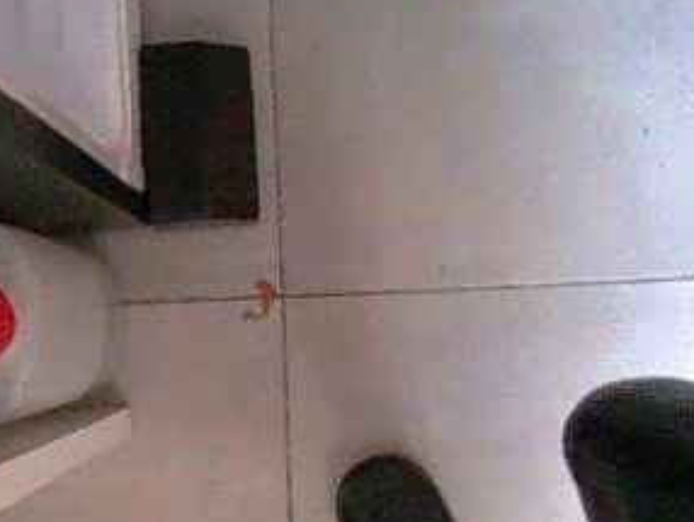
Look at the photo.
* **range to the surface at (413, 54):** 26.3 in
* **lens-to-surface at (595, 229) distance:** 26.5 in
* **sensor-to-surface at (532, 239) distance:** 26.4 in
* **3D distance between the surface at (595, 229) and the surface at (413, 54):** 6.5 in
* **the surface at (406, 219) depth from viewpoint:** 26.4 in
* **the surface at (406, 219)–the surface at (246, 440) distance:** 7.1 in
* **the surface at (246, 440) depth:** 25.7 in
